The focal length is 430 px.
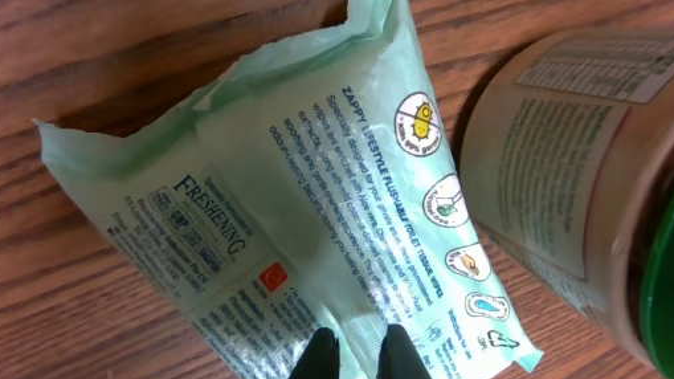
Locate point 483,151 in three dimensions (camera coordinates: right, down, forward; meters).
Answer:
(0.036, -0.009, 0.104)

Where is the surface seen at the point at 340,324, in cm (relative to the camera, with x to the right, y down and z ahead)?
(0.1, 3.2, 10.2)

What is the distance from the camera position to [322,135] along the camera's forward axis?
81mm

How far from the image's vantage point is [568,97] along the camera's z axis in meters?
0.085

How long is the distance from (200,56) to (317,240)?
4.8 cm

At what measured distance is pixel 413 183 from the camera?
0.088 metres

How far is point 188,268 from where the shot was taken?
0.285 feet

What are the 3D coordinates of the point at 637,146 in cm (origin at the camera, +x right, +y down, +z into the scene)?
(4.9, -0.7, 6.8)

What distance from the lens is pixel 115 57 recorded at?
0.093 metres

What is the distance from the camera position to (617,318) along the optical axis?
0.074 metres

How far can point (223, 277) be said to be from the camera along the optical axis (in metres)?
0.089

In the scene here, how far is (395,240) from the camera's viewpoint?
95 mm

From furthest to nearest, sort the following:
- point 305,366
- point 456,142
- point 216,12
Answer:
point 456,142 → point 216,12 → point 305,366

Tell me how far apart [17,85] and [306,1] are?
63 millimetres

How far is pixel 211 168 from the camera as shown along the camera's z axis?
3.18 inches

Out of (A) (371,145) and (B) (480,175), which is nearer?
(A) (371,145)

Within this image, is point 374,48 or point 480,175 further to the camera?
point 480,175

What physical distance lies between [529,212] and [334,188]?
0.137 feet

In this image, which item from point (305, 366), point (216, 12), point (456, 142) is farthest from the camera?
point (456, 142)

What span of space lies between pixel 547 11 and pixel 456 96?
33 mm

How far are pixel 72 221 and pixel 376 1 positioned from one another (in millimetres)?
84

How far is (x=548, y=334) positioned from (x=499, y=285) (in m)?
0.064

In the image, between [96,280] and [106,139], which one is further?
[96,280]
